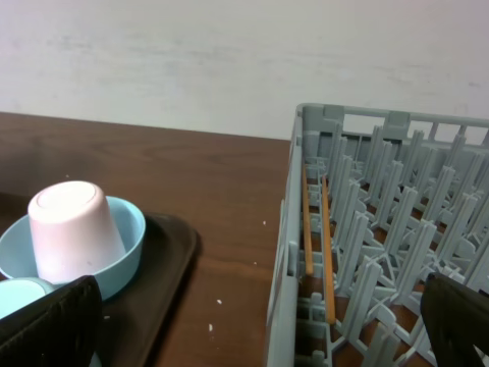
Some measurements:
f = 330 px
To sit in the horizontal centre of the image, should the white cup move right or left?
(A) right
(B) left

A

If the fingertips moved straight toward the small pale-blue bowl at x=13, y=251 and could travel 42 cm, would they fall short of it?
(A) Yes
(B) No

B

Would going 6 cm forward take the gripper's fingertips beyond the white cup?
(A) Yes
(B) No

B

